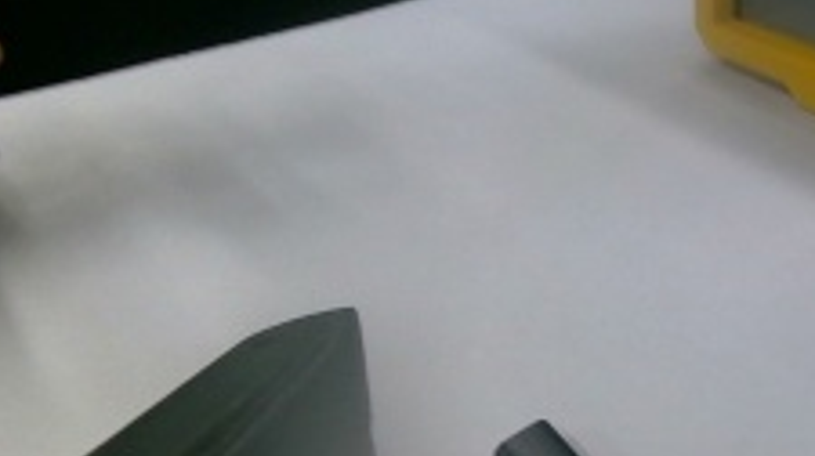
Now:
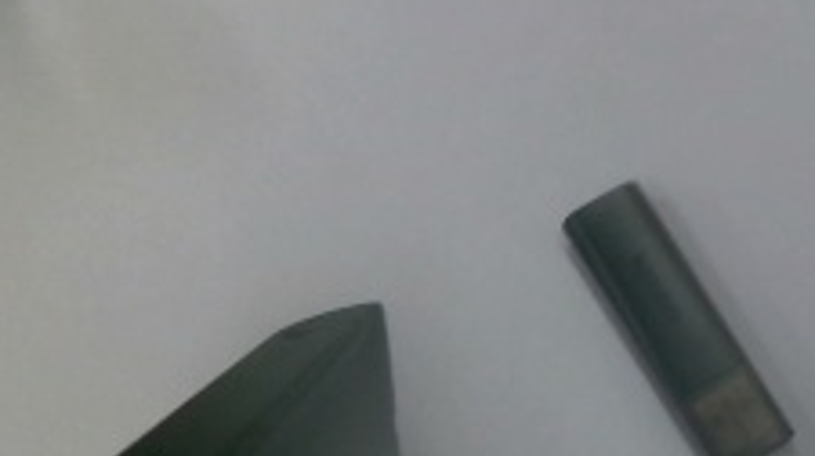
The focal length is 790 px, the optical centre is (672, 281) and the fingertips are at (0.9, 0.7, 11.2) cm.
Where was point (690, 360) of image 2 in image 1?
out of view
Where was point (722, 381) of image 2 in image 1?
out of view
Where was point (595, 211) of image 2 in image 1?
[517, 440]
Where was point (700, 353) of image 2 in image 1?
out of view
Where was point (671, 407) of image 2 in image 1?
out of view
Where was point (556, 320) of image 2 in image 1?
out of view
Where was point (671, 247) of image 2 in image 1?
out of view
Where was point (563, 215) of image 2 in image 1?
[493, 449]
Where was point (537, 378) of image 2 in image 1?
out of view
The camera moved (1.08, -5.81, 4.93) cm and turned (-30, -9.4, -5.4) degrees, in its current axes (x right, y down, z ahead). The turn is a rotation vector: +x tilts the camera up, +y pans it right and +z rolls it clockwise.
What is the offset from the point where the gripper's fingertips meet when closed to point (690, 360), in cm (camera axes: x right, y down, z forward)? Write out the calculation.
Same point in image 1: out of view, so can't triangulate
Depth ≈ 14.7 cm
Right of the camera = (x - centre x) × depth / focal length = (690 - 672) × 14.7 / 790 = 0.3 cm
Down from the camera = (y - centre y) × depth / focal length = (360 - 281) × 14.7 / 790 = 1.5 cm
From the fingertips = (right, down, depth) - fingertips = (0.3, 1.5, 14.7) - (0.9, 0.7, 11.2) = (-0.6, 0.8, 3.5) cm
If I closed now, would that point be between the fingertips? no
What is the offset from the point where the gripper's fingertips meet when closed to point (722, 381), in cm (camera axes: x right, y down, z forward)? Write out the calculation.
Same point in image 1: out of view, so can't triangulate
Depth ≈ 14.5 cm
Right of the camera = (x - centre x) × depth / focal length = (722 - 672) × 14.5 / 790 = 0.9 cm
Down from the camera = (y - centre y) × depth / focal length = (381 - 281) × 14.5 / 790 = 1.8 cm
From the fingertips = (right, down, depth) - fingertips = (0.9, 1.8, 14.5) - (0.9, 0.7, 11.2) = (0.0, 1.1, 3.3) cm
If I closed now, would that point be between the fingertips? no
